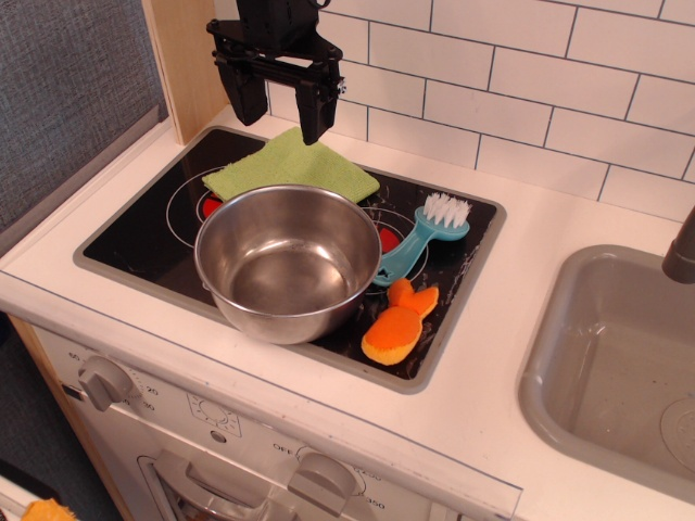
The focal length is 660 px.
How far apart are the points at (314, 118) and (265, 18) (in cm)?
6.7
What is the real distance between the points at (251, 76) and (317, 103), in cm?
7.1
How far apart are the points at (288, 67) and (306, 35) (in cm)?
2.4
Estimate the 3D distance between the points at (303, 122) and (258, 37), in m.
0.059
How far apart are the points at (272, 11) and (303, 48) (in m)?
0.030
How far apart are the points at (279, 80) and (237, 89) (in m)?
0.034
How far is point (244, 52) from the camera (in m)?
0.440
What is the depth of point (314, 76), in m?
0.406
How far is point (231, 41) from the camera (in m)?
0.437
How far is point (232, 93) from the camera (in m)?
0.448
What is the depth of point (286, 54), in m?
0.402
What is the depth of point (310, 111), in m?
0.417
